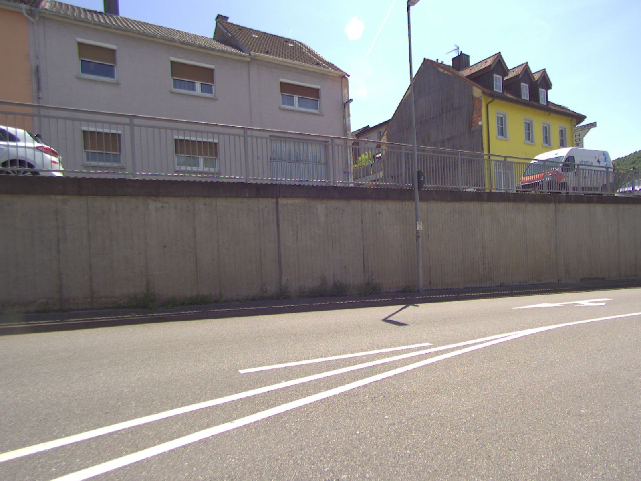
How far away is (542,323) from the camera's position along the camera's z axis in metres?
7.40

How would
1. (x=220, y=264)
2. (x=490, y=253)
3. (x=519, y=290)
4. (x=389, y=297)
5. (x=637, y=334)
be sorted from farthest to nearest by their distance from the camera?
(x=490, y=253) → (x=519, y=290) → (x=389, y=297) → (x=220, y=264) → (x=637, y=334)

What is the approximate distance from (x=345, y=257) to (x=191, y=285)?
13.4 ft

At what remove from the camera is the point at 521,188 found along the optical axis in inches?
692

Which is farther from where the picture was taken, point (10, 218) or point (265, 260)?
point (265, 260)

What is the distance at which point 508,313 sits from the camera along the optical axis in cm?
854

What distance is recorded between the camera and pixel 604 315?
8.44 metres

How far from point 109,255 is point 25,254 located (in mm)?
1330

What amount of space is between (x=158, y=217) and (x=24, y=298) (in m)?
2.70

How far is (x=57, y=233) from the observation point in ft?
25.2

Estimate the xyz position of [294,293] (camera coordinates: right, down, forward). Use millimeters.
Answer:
(-657, 1289, 9974)

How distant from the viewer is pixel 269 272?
9709 millimetres

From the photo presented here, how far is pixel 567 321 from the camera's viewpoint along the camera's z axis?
25.0ft

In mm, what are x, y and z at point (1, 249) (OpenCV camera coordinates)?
(-5688, 155, 7283)

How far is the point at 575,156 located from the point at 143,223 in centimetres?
1849

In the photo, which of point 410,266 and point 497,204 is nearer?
point 410,266

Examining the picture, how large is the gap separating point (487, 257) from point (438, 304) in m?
4.87

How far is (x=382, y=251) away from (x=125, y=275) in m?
6.62

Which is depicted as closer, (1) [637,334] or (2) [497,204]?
(1) [637,334]

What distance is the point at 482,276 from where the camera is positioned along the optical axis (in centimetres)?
1346

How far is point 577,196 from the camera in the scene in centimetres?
1628

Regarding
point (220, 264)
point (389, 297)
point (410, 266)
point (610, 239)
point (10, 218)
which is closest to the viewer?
point (10, 218)

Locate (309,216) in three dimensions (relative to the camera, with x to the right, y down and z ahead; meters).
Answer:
(-0.27, -0.60, 10.25)
